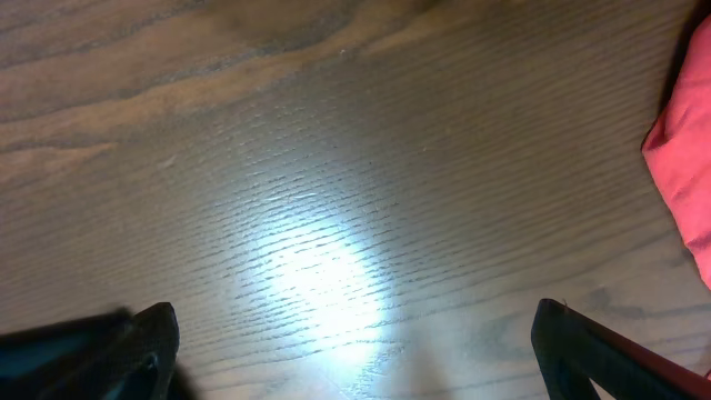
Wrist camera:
Q1. Relative to my fingertips, how far to the side is the fabric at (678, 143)?
A. 0.176 m to the right B. 0.176 m to the left
A1. A

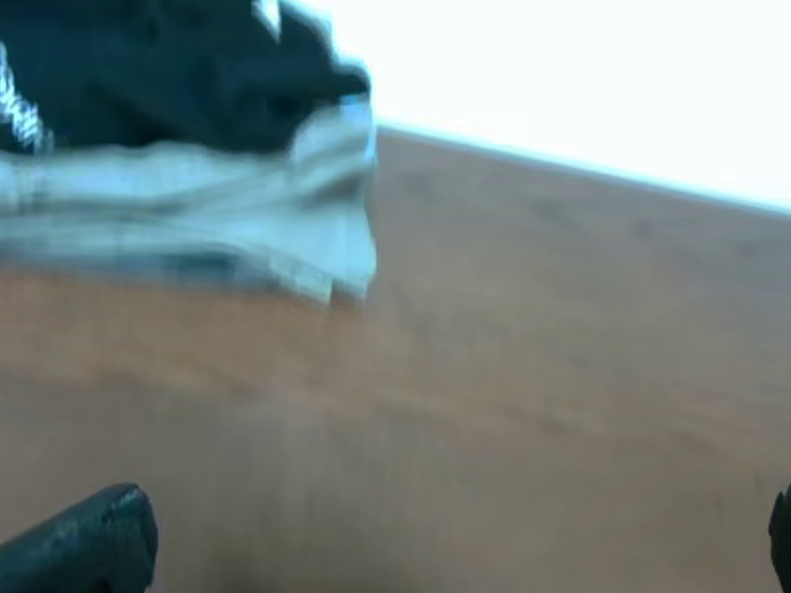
Q2. Relative to my fingertips, how far to the side is the black cloth at (148, 59)?
A. 0.171 m to the left B. 0.171 m to the right
A2. A

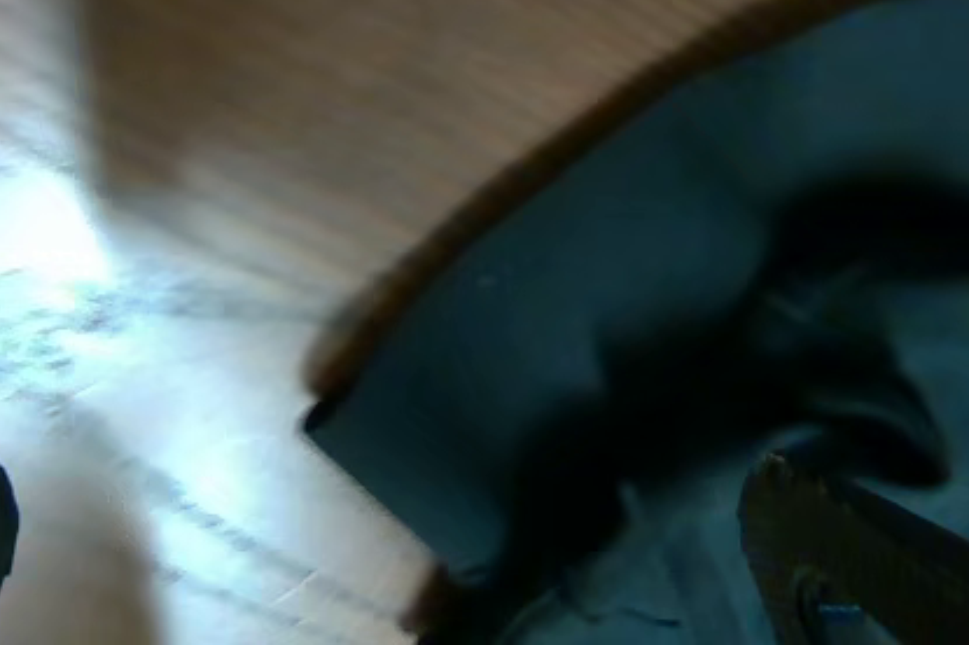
Q3. Relative to my fingertips, how far to the side is the black cloth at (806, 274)?
A. 0.113 m to the right B. 0.113 m to the left
A3. A

